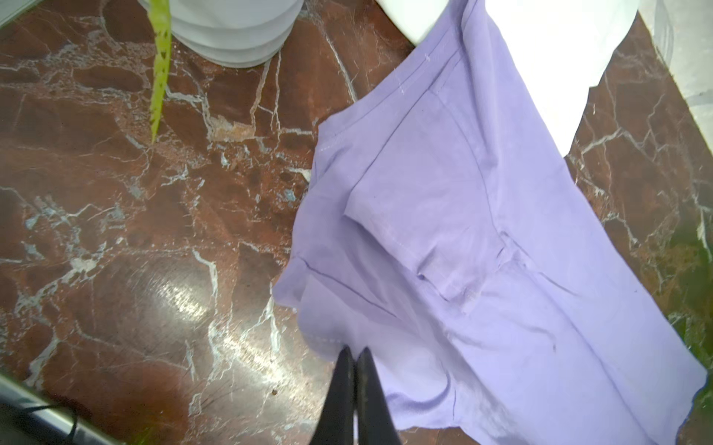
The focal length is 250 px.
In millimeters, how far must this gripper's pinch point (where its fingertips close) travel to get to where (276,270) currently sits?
134

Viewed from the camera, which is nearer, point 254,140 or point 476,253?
point 254,140

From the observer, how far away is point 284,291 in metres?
0.210

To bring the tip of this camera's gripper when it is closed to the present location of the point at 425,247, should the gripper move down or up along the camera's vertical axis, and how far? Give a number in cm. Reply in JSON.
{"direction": "up", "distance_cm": 2.7}

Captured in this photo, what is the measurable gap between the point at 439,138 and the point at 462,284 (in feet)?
0.452

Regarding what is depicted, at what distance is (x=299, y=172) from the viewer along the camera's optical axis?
21.5 cm

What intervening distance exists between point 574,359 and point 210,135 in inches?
17.78

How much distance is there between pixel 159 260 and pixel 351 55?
0.736 feet

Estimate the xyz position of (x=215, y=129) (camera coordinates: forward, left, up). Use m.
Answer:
(0.197, 0.110, 0.068)

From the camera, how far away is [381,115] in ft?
0.758

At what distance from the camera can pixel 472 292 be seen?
10.05 inches

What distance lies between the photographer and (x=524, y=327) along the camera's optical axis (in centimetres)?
27.9

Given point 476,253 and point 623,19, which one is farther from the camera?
point 623,19

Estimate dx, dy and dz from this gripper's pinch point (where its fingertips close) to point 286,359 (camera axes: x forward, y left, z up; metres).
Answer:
(0.119, 0.058, -0.059)

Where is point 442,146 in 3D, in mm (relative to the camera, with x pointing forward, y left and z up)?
(243, -85, 68)

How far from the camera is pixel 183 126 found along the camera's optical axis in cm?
19.1

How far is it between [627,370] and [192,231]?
20.96 inches

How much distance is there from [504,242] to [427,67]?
18.4cm

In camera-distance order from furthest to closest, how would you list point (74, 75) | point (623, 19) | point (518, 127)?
point (623, 19) > point (518, 127) > point (74, 75)

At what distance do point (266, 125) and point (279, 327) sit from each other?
0.159m

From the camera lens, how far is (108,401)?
7.06 inches

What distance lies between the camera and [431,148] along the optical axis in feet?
0.791

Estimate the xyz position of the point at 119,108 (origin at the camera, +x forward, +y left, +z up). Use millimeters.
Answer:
(180, 170, 76)

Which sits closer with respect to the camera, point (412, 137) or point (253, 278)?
point (253, 278)

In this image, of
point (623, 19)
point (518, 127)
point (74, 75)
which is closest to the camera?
point (74, 75)

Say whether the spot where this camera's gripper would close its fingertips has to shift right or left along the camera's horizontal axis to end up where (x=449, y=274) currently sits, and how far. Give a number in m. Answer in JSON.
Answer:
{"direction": "right", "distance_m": 0.094}

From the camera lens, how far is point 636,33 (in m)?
0.338
